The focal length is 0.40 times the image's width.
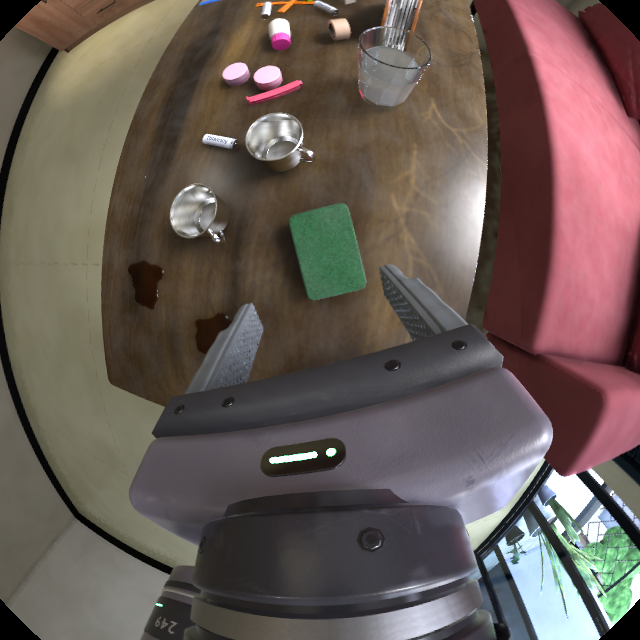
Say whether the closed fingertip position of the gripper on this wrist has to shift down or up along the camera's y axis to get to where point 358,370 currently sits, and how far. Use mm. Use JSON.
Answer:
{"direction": "down", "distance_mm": 29}

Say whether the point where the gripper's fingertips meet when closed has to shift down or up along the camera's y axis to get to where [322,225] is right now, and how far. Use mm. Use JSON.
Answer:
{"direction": "up", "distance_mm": 83}

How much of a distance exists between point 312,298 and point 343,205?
104 millimetres

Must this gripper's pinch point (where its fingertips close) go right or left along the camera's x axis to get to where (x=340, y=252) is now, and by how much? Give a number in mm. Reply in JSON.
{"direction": "right", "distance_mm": 22}

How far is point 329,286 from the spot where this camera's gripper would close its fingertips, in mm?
85

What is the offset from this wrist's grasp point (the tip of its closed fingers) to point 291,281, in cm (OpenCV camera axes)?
(-3.3, -3.0, 11.5)

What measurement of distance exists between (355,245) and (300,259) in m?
0.059

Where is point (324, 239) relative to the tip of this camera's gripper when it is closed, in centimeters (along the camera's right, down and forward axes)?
(0.6, -6.8, 7.2)

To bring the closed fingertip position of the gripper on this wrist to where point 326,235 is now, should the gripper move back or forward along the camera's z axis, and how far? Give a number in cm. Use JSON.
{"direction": "forward", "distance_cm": 7.1}

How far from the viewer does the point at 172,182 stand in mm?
277

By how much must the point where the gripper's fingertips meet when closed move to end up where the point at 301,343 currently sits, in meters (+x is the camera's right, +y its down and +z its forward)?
(-0.022, 0.044, 0.131)

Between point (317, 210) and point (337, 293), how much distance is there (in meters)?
0.091

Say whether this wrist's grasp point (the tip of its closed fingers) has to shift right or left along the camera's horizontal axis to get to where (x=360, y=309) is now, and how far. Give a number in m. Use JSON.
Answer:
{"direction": "right", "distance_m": 0.049}

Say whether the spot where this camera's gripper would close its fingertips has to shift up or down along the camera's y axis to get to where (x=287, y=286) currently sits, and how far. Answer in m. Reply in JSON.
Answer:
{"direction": "up", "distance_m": 0.025}

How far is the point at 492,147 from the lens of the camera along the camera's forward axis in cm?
59.3

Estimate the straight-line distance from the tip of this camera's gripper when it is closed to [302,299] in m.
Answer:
0.121

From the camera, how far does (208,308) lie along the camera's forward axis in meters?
0.312

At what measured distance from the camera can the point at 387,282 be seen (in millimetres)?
159

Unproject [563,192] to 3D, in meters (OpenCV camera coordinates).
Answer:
(0.459, -0.240, 0.281)

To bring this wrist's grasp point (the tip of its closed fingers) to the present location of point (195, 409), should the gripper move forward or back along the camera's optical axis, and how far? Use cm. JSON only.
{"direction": "back", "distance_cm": 11.2}
